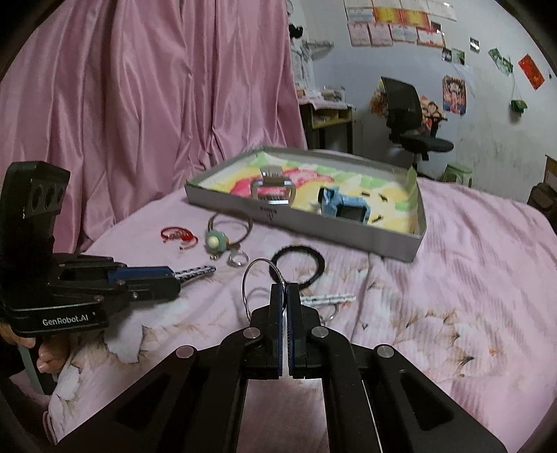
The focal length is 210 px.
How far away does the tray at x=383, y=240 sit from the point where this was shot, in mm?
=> About 207 millimetres.
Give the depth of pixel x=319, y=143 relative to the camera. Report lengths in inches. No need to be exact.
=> About 80 inches.
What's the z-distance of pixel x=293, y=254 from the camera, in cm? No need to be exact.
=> About 22 centimetres.
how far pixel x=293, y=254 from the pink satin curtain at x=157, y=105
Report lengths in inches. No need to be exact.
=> About 24 inches.
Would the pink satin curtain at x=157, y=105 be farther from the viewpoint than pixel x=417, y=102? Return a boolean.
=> False
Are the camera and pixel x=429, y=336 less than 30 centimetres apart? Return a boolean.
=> True
